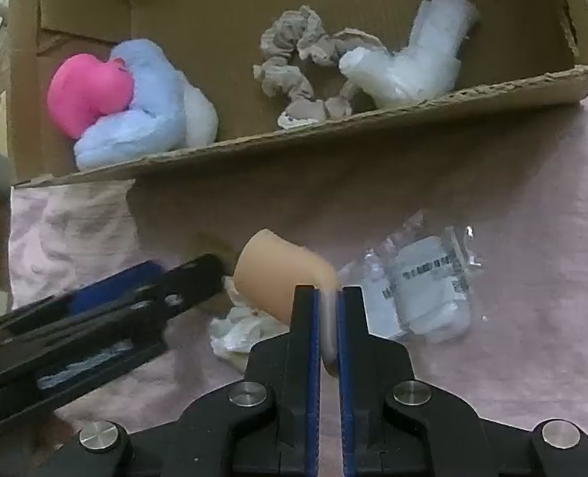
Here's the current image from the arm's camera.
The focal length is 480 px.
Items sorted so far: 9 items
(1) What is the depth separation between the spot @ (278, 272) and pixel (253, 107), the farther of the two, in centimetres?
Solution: Approx. 12.1 centimetres.
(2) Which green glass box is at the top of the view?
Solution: It's brown cardboard, not green glass.
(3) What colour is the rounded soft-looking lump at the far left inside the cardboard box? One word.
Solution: Pink
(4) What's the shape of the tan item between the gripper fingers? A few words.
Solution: Rounded, like a short cylinder
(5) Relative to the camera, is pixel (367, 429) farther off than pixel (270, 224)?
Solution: No.
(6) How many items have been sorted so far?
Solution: 9 items have been sorted so far.
